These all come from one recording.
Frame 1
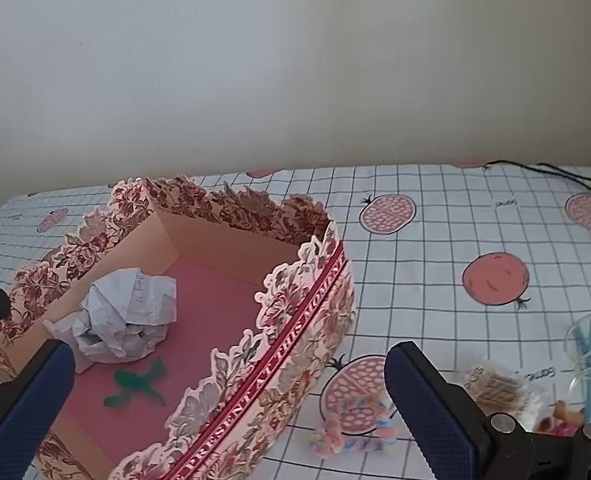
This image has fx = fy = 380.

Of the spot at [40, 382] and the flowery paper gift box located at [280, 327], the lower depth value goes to the spot at [40, 382].
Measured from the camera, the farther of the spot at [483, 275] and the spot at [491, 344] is the spot at [483, 275].
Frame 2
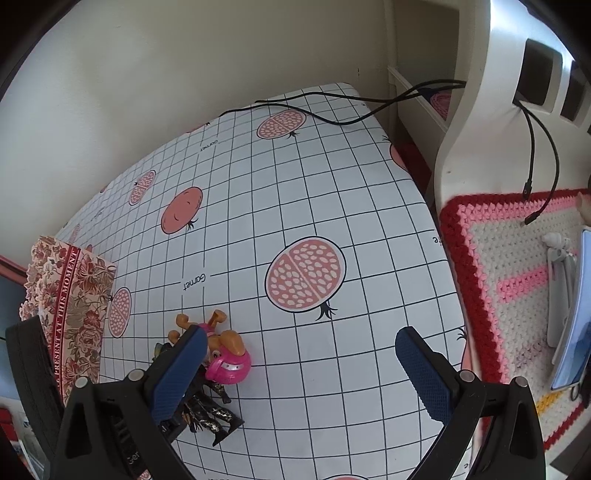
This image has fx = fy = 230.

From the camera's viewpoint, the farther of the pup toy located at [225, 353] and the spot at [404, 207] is the spot at [404, 207].
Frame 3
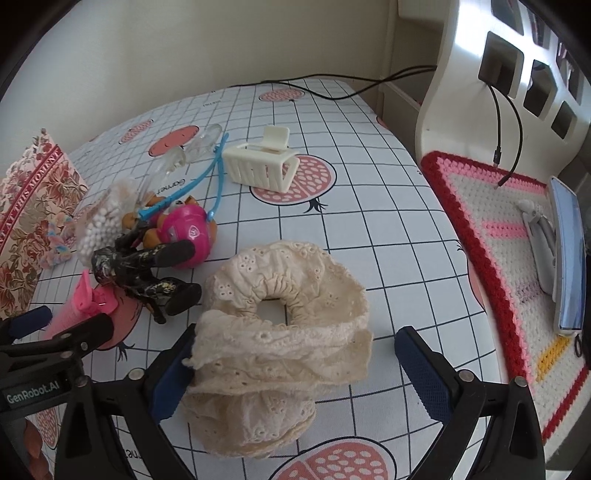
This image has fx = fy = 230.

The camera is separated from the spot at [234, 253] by 14 centimeters.
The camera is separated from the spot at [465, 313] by 12 centimeters.
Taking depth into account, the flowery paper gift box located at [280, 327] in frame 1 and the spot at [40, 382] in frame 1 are 15 centimeters apart.
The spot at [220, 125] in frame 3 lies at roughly 23 centimeters from the camera.
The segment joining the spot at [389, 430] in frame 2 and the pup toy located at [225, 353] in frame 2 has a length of 14 centimeters.
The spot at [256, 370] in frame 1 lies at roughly 20 centimeters from the camera.
